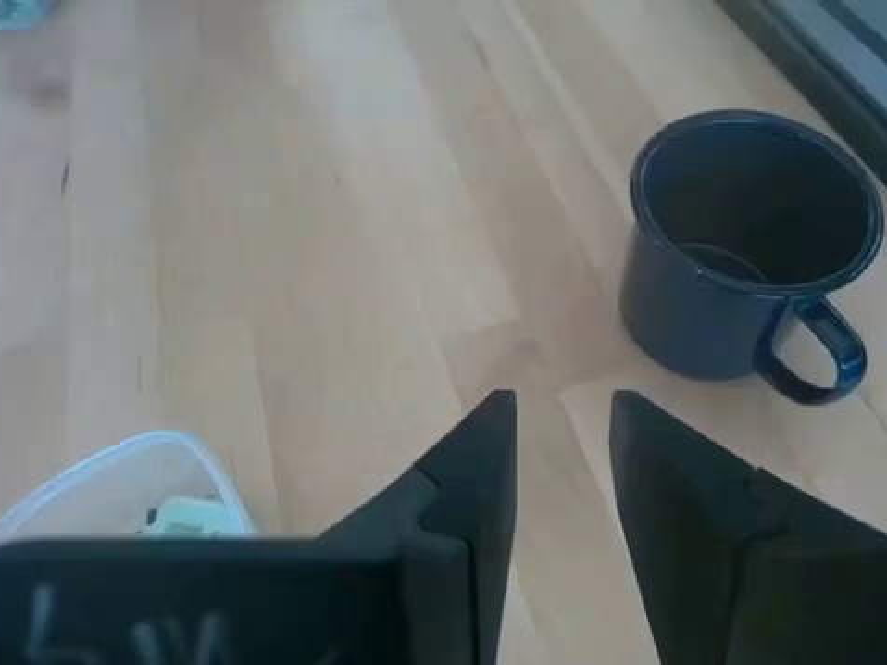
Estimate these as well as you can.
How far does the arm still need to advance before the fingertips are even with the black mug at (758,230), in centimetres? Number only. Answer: 21.3
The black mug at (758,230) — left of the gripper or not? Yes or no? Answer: no
